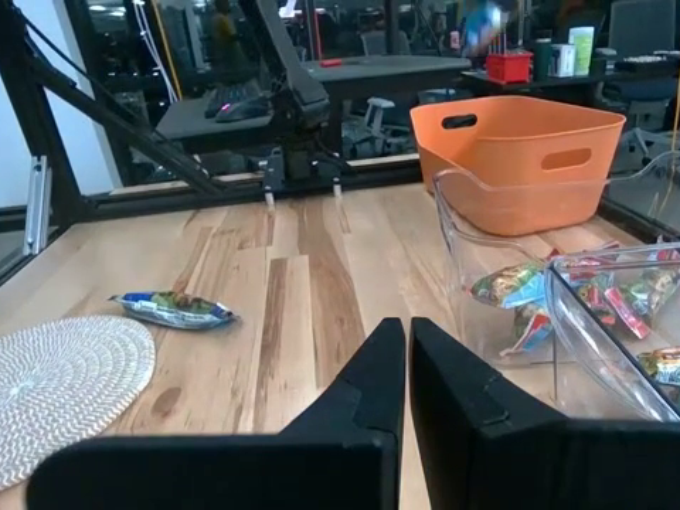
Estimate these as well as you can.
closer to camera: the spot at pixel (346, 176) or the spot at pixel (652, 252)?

The spot at pixel (652, 252)

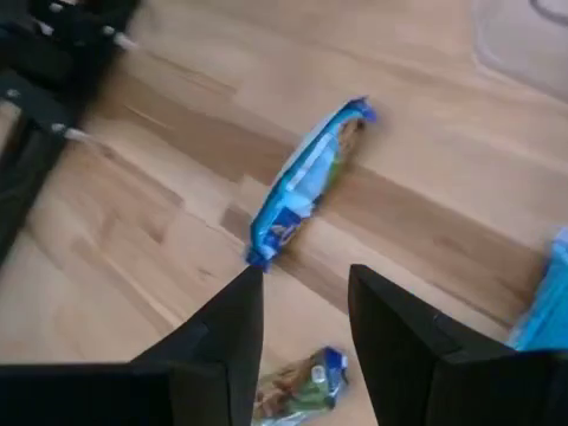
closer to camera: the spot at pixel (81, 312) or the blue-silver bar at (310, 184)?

The blue-silver bar at (310, 184)

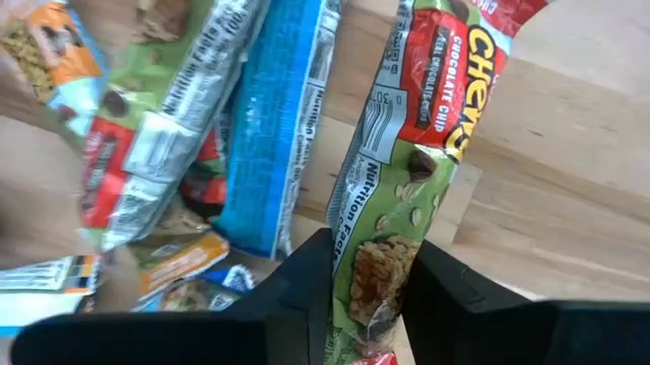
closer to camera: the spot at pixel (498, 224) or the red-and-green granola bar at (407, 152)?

The red-and-green granola bar at (407, 152)

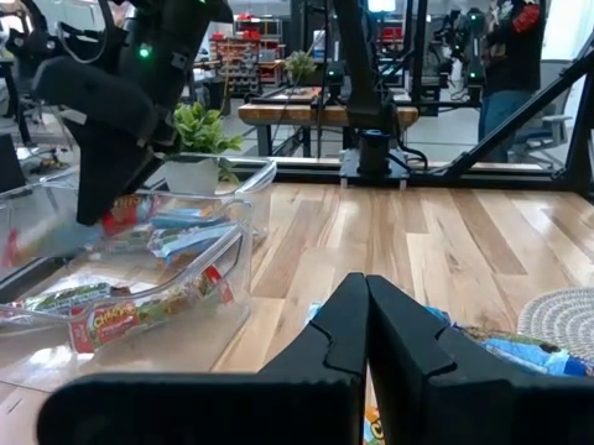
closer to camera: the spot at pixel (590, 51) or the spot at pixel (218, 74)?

The spot at pixel (590, 51)

